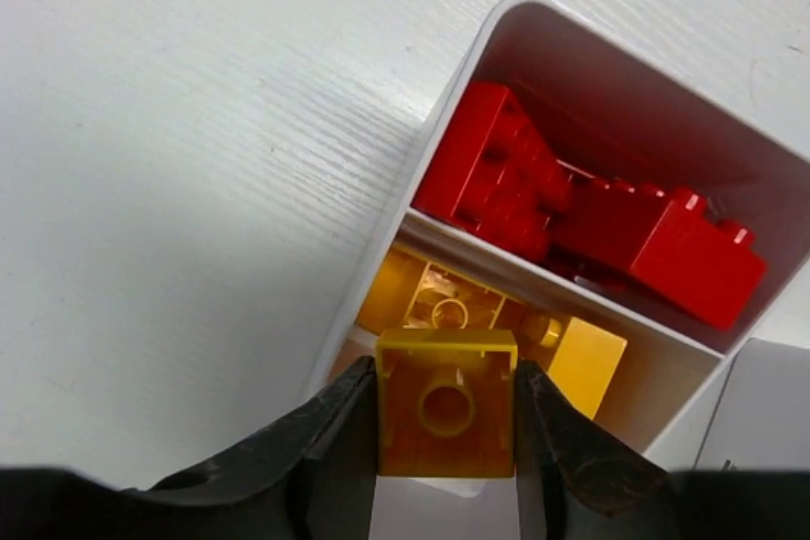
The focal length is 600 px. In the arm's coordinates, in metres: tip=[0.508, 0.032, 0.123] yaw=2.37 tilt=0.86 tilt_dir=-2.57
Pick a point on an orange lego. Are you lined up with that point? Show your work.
Orange lego: at (445, 382)
Spot straight below the gripper: (448, 372)
Offset right in the picture ≈ -0.005 m
Offset up in the picture ≈ 0.001 m
Picture right, in the arm's axes = (cos(yaw), sin(yaw)) = (cos(2.37), sin(2.37)) = (-0.717, 0.697)
Picture up, in the arm's axes = (-sin(yaw), cos(yaw)) = (-0.697, -0.717)
Move = offset right · picture right + offset up · picture up = -0.005 · (-0.717, 0.697) + 0.001 · (-0.697, -0.717) = (0.003, -0.004) m
New position = tip + move = (0.508, 0.032) + (0.003, -0.004) = (0.511, 0.028) m
Distance to move = √(0.003² + (-0.004)²) = 0.005 m
Lined up (within 0.02 m)? 0.005 < 0.02, so yes
